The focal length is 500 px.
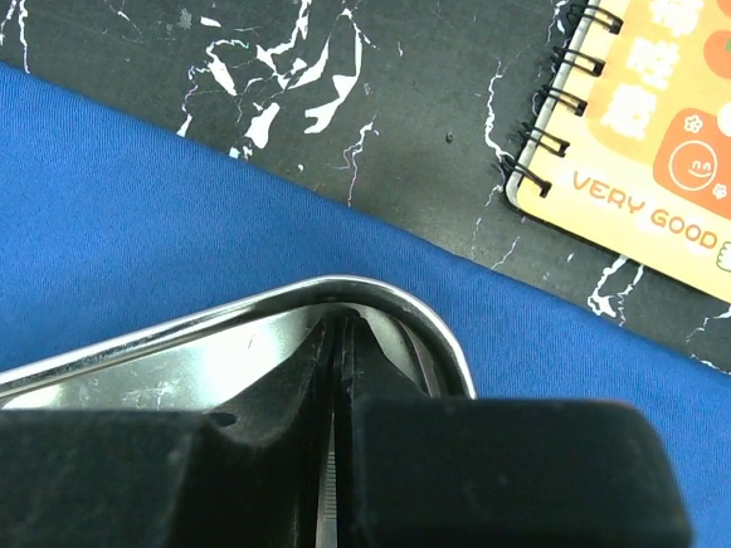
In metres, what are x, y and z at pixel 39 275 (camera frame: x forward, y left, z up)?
(0.150, 0.100, -0.001)

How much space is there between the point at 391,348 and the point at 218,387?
5.5 cm

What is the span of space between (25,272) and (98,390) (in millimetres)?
43

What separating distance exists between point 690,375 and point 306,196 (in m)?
0.128

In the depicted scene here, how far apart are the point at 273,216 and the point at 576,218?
8.9cm

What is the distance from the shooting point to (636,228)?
144 millimetres

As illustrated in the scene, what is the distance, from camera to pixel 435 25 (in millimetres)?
152

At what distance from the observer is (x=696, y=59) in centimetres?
14.1

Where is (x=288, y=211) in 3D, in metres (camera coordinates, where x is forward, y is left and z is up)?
(0.148, 0.023, 0.019)

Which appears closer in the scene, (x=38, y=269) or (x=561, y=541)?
(x=561, y=541)

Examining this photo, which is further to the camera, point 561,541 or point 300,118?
point 300,118

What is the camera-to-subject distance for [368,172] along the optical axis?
15.5cm

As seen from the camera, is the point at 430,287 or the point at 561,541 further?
the point at 430,287

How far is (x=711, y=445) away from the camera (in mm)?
151

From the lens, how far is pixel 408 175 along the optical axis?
0.155 metres

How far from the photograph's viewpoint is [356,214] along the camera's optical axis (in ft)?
0.488

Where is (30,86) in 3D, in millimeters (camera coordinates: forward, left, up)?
(146, 100, 56)

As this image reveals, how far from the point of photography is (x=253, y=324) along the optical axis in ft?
0.489

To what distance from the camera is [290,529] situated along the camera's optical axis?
7.1 cm

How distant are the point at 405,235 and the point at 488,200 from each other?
0.030 m

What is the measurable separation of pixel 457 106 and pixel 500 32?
2.6 centimetres
